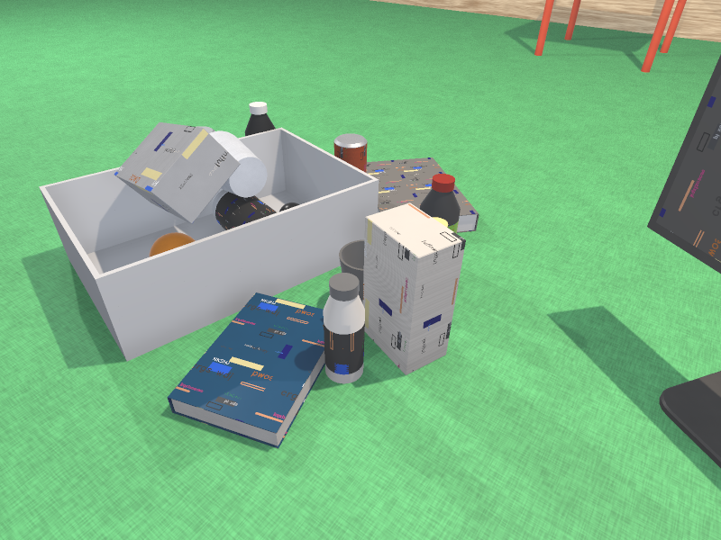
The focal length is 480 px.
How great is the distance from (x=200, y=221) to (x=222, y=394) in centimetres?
40.0

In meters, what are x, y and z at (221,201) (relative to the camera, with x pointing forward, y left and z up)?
(0.742, 0.214, 0.106)

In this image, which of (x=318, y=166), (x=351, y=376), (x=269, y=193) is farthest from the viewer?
(x=269, y=193)

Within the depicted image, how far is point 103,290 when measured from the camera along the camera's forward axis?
19.71 inches

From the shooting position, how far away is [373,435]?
0.487 m

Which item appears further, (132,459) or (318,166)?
(318,166)

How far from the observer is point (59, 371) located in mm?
547

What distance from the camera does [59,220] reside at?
582 millimetres

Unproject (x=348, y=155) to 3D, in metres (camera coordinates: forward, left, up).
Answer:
(0.761, 0.019, 0.181)

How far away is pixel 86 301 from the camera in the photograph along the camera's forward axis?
2.120ft

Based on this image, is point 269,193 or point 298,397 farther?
point 269,193

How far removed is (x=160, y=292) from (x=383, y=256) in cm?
25.5

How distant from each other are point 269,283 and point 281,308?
58mm

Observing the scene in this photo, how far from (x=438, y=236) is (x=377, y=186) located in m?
0.229

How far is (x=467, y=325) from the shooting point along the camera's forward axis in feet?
2.036

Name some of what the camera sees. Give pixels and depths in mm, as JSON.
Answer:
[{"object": "bottle", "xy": [343, 329], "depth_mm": 491}, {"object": "book", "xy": [256, 371], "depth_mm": 519}, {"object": "box", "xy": [410, 284], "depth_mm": 480}]

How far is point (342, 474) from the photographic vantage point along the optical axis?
45.2 cm

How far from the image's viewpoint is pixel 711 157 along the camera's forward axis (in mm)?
496
